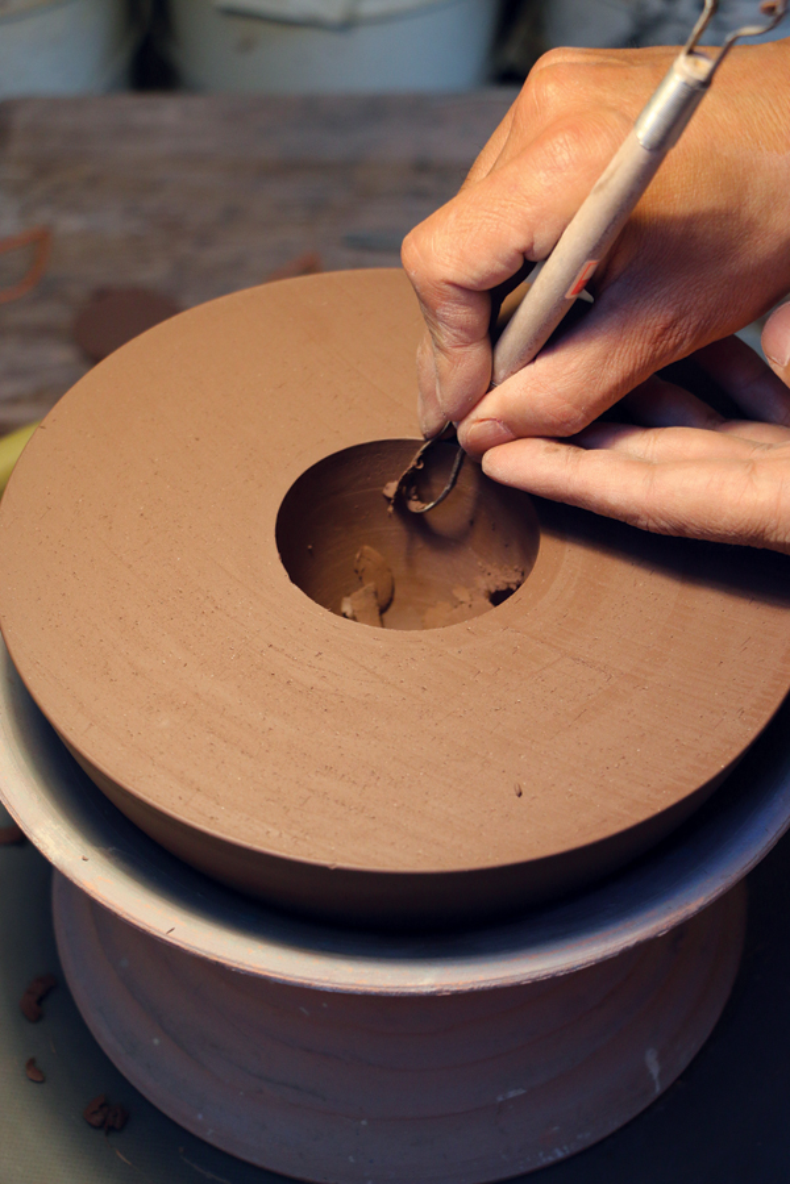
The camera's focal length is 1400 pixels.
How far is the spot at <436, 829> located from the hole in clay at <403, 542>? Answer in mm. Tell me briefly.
Somewhere around 146 mm.
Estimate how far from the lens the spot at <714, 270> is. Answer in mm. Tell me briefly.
It's roughly 386 mm from the lens.
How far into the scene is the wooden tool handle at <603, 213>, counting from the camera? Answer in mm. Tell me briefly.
Somewhere near 347 mm.
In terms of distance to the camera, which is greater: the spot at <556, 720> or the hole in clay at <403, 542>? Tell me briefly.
The hole in clay at <403, 542> is the farther one.
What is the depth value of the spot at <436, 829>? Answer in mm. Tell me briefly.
I'd say 351 mm.
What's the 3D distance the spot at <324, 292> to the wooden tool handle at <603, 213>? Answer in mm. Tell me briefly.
~142 mm
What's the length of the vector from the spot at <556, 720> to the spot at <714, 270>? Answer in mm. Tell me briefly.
My estimate is 132 mm.
